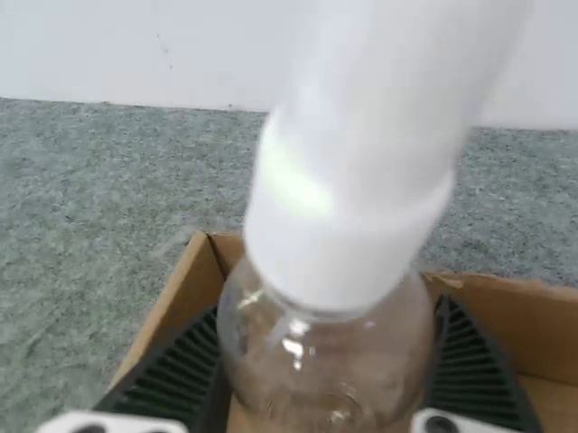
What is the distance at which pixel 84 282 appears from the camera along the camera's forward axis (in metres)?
0.256

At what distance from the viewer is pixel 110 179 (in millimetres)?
322

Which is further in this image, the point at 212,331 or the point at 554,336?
the point at 554,336

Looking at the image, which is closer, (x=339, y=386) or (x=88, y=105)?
(x=339, y=386)

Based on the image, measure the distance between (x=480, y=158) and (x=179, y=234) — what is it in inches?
9.92

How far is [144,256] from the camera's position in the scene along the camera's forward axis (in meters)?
0.270

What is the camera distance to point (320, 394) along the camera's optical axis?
90 millimetres

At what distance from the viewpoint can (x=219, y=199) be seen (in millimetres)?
307

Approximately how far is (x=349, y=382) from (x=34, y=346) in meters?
0.212

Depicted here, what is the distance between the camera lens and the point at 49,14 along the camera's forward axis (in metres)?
0.330

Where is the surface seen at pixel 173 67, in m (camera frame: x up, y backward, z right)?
(0.130, -0.353, -0.106)

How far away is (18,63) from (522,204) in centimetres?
45.1

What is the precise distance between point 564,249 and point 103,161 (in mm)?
356

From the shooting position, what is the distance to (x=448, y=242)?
29.0cm

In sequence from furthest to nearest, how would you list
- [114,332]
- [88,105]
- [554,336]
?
[88,105]
[114,332]
[554,336]

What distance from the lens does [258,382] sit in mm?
93

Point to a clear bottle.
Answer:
(316, 353)

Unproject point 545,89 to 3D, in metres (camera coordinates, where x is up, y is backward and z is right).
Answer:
(0.102, -0.324, 0.197)
